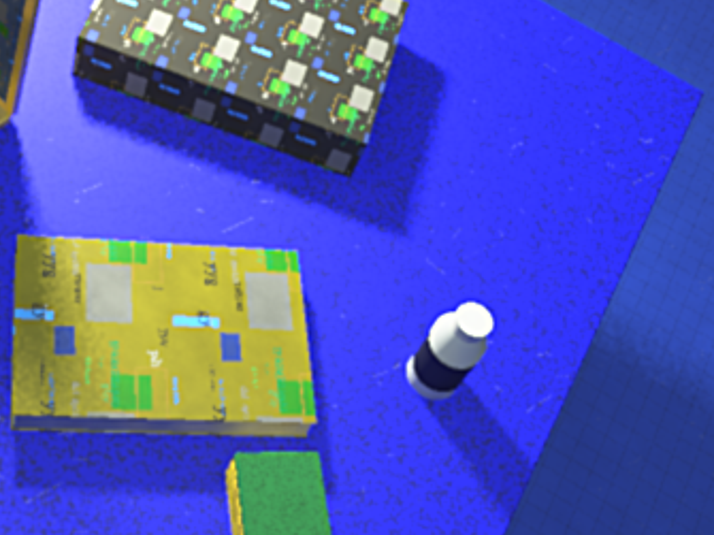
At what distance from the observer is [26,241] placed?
3.351ft

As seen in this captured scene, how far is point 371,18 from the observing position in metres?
1.241

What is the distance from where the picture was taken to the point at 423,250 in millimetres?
1176

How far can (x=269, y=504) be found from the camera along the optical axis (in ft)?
3.121

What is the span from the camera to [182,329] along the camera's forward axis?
3.350ft

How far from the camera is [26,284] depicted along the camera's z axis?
1.000 metres
